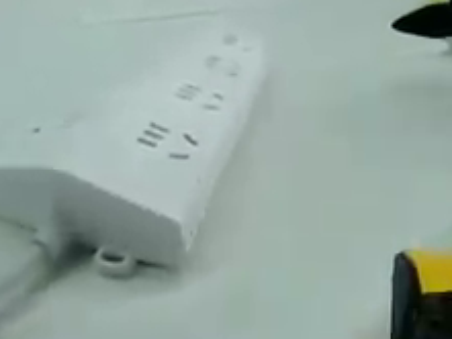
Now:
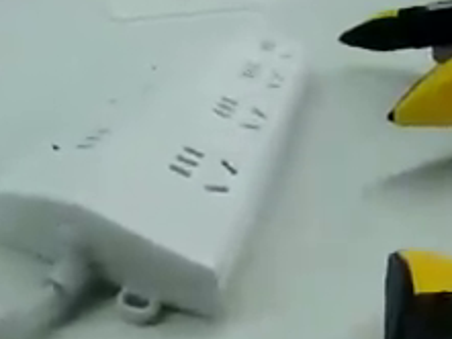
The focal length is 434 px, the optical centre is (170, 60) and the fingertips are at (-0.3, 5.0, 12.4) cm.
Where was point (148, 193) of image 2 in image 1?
[119, 161]
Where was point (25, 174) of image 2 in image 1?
[10, 153]
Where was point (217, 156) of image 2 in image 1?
[180, 131]
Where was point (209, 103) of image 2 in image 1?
[173, 89]
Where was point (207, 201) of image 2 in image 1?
[171, 166]
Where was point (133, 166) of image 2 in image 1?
[107, 140]
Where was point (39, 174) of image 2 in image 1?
[23, 151]
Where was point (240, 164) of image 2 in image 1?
[201, 137]
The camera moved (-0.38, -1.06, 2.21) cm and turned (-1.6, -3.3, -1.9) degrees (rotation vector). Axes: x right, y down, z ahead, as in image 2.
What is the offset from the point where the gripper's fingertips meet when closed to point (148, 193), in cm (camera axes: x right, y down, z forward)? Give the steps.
Match in image 1: (119, 161)
Lens distortion: small
With the camera's turn undone = (119, 161) rotated by (1.6, 3.3, 1.9) degrees = (141, 146)
Shift in y = 146 - 193 = -47 px
Pixels from centre = 146 - 60 = 86 px
Depth = (focal length × move down - pixels from centre × move ahead) / shift = (434 × (-1.06) - 86 × 2.21) / (-47) = (-460.04 - 190.06) / (-47) = -650.1 / (-47) = 13.8 cm
Right of the camera ≈ -0.7 cm
Down from the camera ≈ 4.4 cm
From the fingertips = (right, down, depth) - fingertips = (-0.7, 4.4, 13.8) - (-0.3, 5.0, 12.4) = (-0.4, -0.6, 1.4) cm
Would closing now pinch that exact spot? maybe
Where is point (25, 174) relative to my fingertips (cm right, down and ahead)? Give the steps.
Match in image 1: (10, 153)
Lens distortion: large, but it has little effect on this depth
With the camera's turn undone = (10, 153) rotated by (1.6, 3.3, 1.9) degrees = (36, 134)
Shift in y = 134 - 174 = -40 px
Pixels from centre = 134 - 60 = 74 px
Depth = (focal length × move down - pixels from centre × move ahead) / shift = (434 × (-1.06) - 74 × 2.21) / (-40) = (-460.04 - 163.54) / (-40) = -623.58 / (-40) = 15.6 cm
Right of the camera ≈ -5.6 cm
Down from the camera ≈ 4.4 cm
From the fingertips = (right, down, depth) - fingertips = (-5.6, 4.4, 15.6) - (-0.3, 5.0, 12.4) = (-5.3, -0.6, 3.2) cm
Would closing now pinch that exact spot? no
